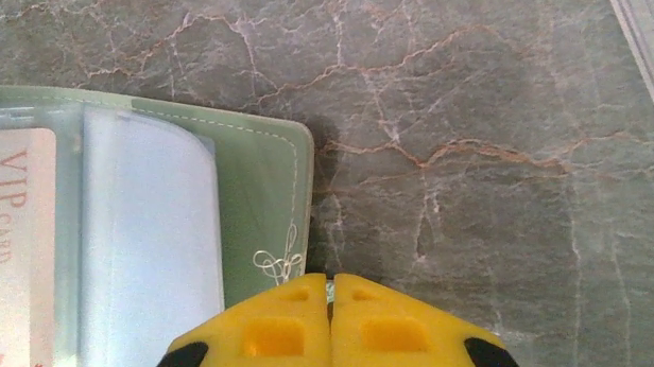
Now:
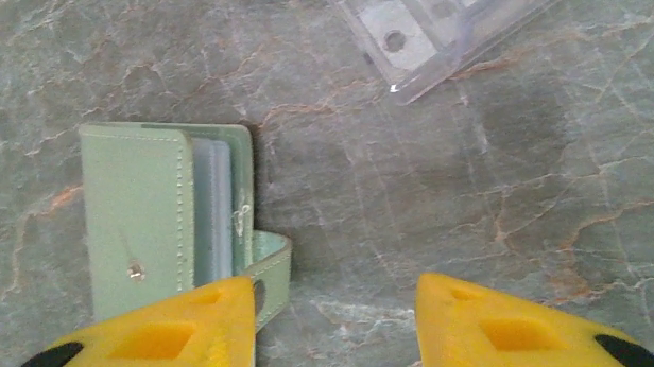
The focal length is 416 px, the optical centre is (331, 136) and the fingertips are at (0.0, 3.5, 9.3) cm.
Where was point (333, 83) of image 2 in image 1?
[579, 127]
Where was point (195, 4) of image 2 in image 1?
out of view
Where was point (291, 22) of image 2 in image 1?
[522, 8]
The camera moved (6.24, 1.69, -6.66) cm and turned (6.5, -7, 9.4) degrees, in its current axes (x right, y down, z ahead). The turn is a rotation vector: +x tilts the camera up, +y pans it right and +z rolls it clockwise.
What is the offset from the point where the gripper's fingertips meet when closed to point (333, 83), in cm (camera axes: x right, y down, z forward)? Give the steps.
Same point in image 1: (579, 127)
Lens distortion: small
With the camera's turn undone = (579, 127) rotated by (-6.5, 7, -9.4) degrees = (652, 127)
Shift in x = 652 - 333 = 319 px
Pixels from centre = 652 - 331 = 321 px
Depth = (focal length · move right - pixels from centre · move ahead) / shift = (416 · 6.24 - 321 · (-6.66)) / 319 = (2595.84 - (-2137.86)) / 319 = 4733.7 / 319 = 14.8 cm
Right of the camera = (x - centre x) · depth / focal length = (333 - 331) · 14.8 / 416 = 0.1 cm
Down from the camera = (y - centre y) · depth / focal length = (83 - 136) · 14.8 / 416 = -1.9 cm
From the fingertips = (right, down, depth) - fingertips = (0.1, -1.9, 14.8) - (0.0, 3.5, 9.3) = (0.1, -5.4, 5.5) cm
Between the fingers? no
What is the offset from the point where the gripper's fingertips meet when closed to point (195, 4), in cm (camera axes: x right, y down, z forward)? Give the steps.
Same point in image 1: out of view, so can't triangulate
Depth ≈ 16.9 cm
Right of the camera = (x - centre x) · depth / focal length = (195 - 331) · 16.9 / 416 = -5.5 cm
Down from the camera = (y - centre y) · depth / focal length = (4 - 136) · 16.9 / 416 = -5.4 cm
From the fingertips = (right, down, depth) - fingertips = (-5.5, -5.4, 16.9) - (0.0, 3.5, 9.3) = (-5.5, -8.9, 7.6) cm
Between the fingers? no
